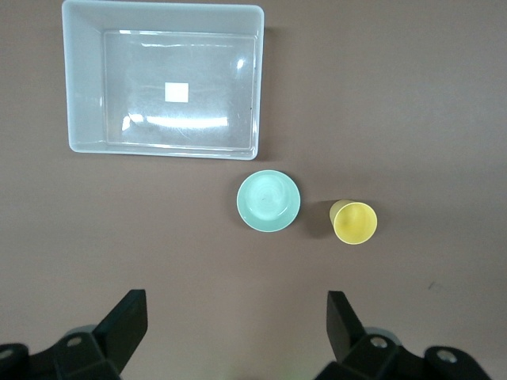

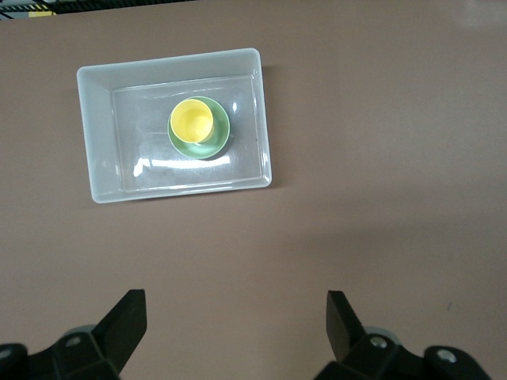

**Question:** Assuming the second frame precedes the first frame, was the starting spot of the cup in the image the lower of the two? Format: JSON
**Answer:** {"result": "no"}

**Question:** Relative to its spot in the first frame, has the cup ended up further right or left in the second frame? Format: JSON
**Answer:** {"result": "left"}

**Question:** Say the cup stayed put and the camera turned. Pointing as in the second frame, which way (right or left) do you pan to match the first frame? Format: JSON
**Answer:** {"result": "left"}

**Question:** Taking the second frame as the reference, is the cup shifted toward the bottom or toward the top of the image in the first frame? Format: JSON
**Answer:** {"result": "toward the bottom"}

